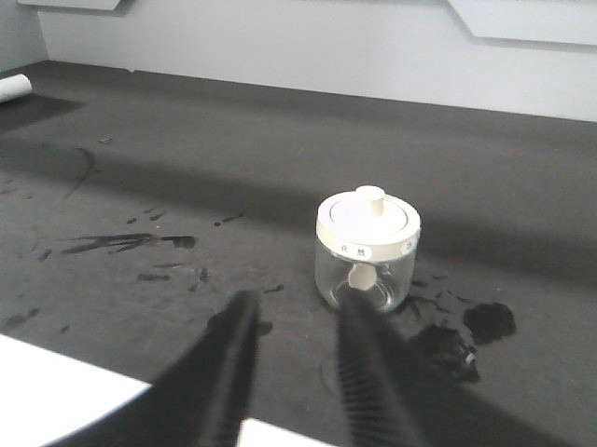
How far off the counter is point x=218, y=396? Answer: 210 mm.
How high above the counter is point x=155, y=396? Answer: 208 mm.
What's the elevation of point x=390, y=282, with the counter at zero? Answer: 39 mm.
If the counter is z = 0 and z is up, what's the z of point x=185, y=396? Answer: 208 mm.
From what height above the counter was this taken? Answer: 274 mm.
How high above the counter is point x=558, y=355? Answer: 0 mm.
